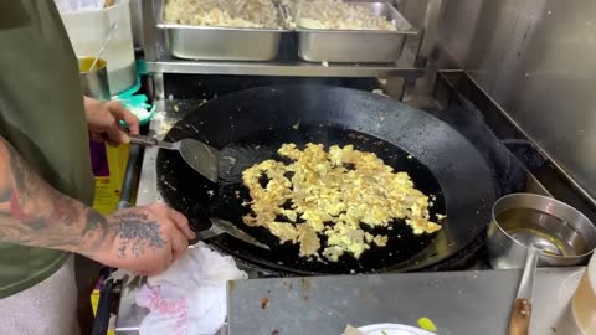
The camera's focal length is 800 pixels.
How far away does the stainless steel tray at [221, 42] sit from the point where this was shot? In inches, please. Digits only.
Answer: 71.7
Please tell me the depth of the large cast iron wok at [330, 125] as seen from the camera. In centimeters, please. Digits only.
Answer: 191.6
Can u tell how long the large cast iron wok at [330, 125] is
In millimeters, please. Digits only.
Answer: 754
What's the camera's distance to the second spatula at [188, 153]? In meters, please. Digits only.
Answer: 1.663
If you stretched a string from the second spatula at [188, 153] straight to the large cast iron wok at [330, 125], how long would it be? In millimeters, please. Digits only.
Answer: 403
